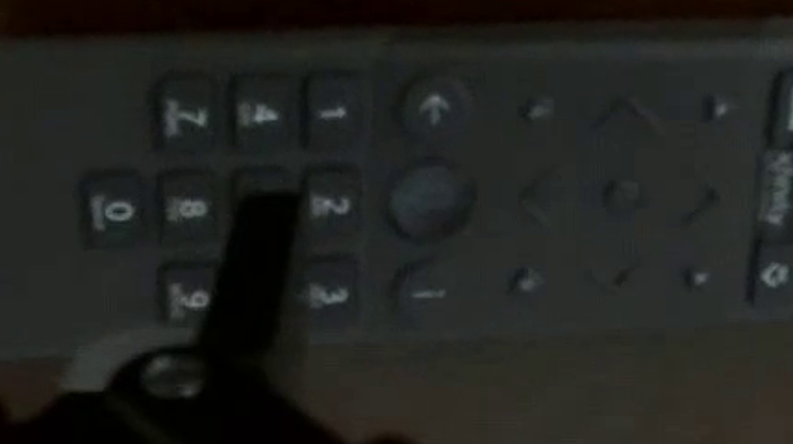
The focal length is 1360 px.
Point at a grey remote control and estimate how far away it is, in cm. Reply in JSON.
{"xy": [545, 148], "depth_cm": 18.2}
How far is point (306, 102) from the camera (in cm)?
17.5
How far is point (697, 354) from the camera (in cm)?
22.1
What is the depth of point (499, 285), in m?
0.187
